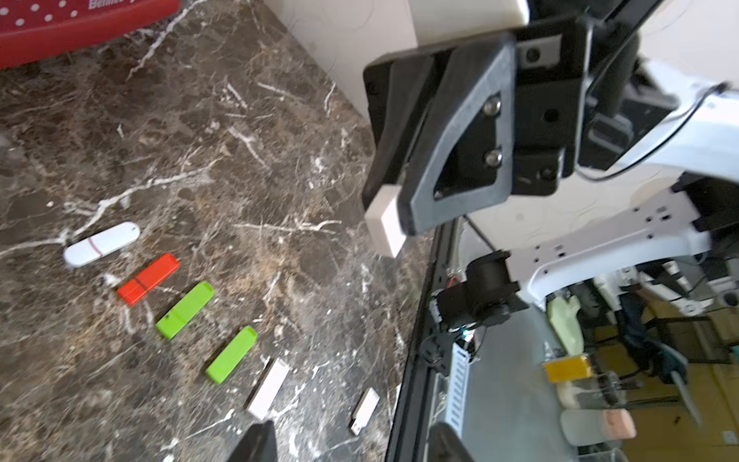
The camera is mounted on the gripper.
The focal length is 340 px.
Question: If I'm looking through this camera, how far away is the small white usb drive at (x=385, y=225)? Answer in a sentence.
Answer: From the viewpoint of this photo, the small white usb drive at (x=385, y=225) is 11.3 centimeters away.

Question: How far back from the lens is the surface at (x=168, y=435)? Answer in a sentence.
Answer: The camera is separated from the surface at (x=168, y=435) by 26.2 centimeters.

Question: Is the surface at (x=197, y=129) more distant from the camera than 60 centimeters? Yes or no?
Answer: No.

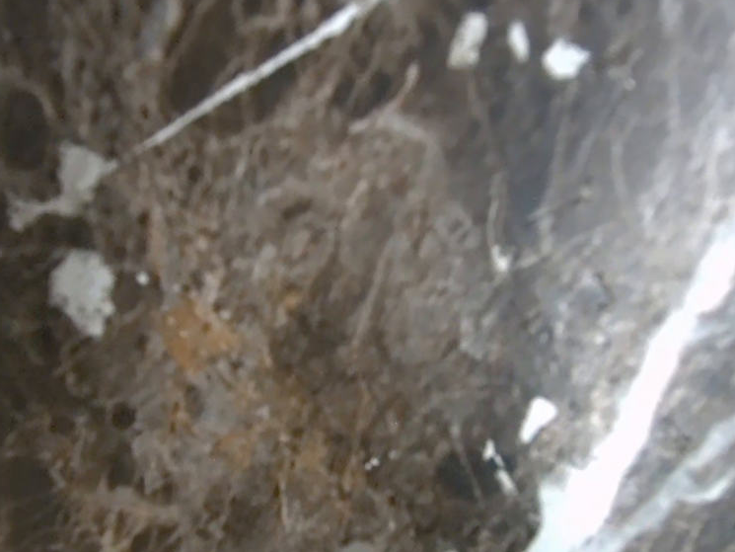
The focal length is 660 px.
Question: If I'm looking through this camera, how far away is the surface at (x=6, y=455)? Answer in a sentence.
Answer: From the viewpoint of this photo, the surface at (x=6, y=455) is 8.4 centimeters away.

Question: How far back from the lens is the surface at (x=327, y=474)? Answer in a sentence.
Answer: The camera is separated from the surface at (x=327, y=474) by 8.4 centimeters.

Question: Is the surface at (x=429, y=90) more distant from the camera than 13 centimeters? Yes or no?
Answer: No.

